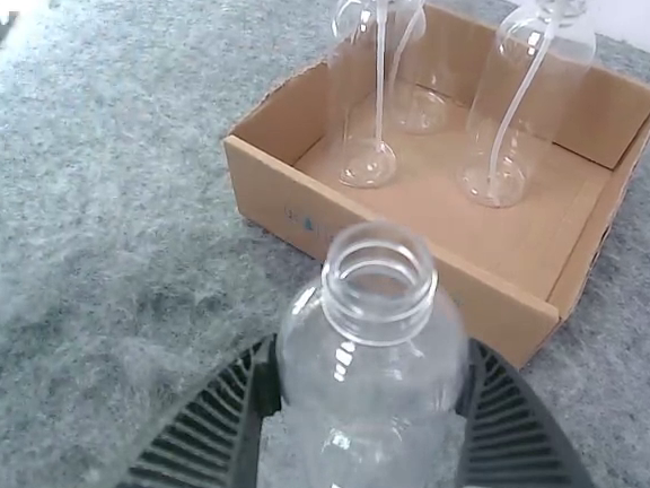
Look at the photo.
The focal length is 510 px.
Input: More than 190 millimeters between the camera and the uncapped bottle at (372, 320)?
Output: no
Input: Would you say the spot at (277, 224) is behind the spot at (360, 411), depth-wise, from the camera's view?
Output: yes
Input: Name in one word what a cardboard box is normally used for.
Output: Storage
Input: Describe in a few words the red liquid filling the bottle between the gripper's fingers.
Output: No red liquid; it's clear and looks empty.
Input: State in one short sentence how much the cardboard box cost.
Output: The photo can't show what the box cost.
